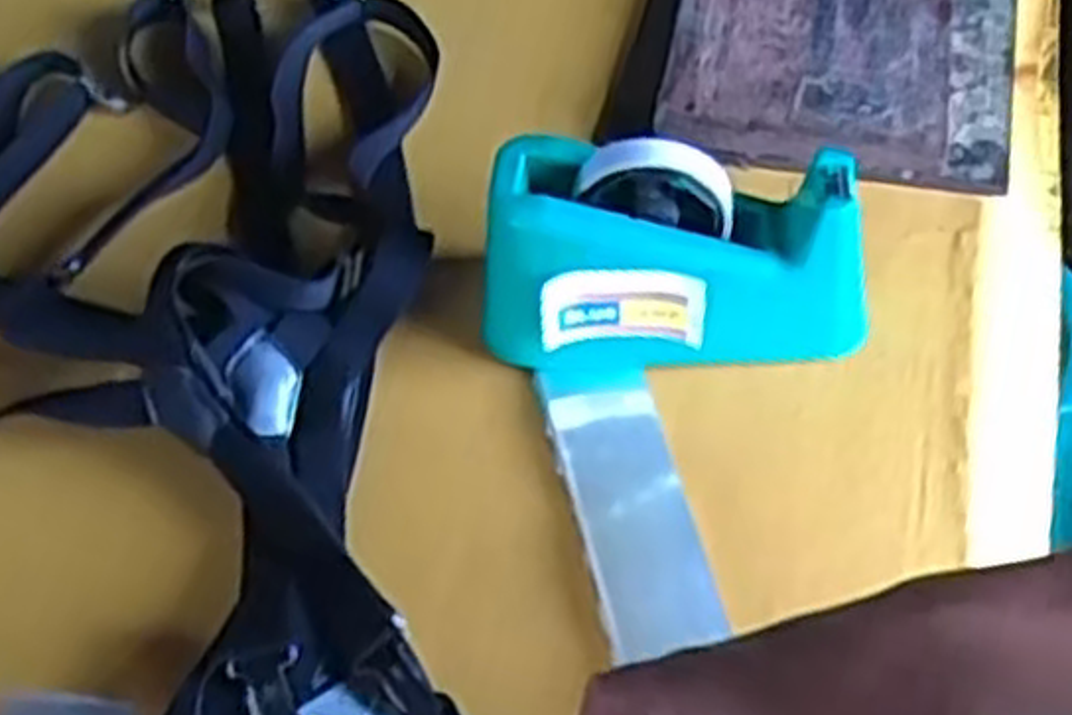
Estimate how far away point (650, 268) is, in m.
0.66
